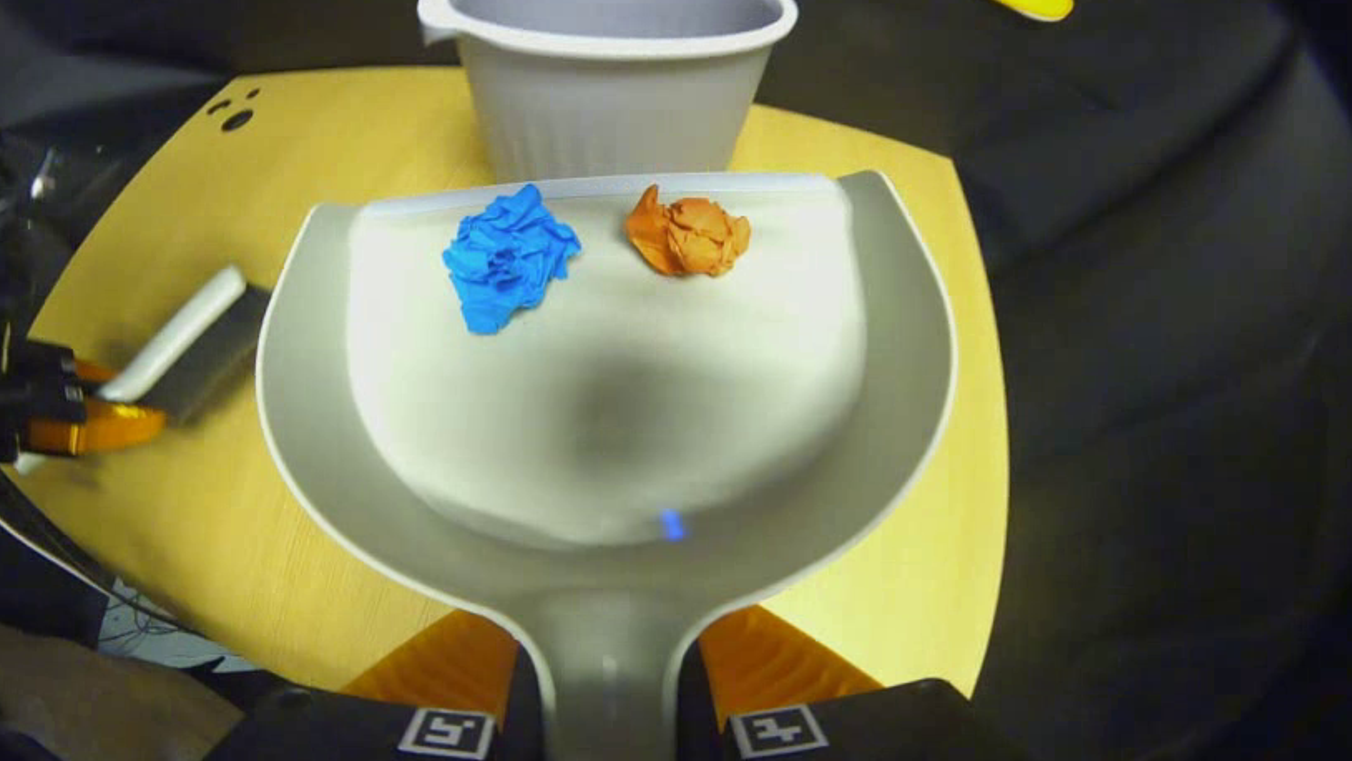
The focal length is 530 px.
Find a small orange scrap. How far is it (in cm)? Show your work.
Pixel: (688, 238)
Edges: (626, 220), (743, 251)
Span in pixels = sqrt((743 - 626)^2 + (251 - 220)^2) = 121 px
True span: about 4.3 cm
Distance = focal length * true span / span in pixels = 530 * 4.3 / 121 = 18.8 cm
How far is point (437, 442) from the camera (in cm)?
17.1
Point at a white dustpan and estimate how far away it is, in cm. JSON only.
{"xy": [607, 466], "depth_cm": 16.6}
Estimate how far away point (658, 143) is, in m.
0.273
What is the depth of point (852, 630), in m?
0.289
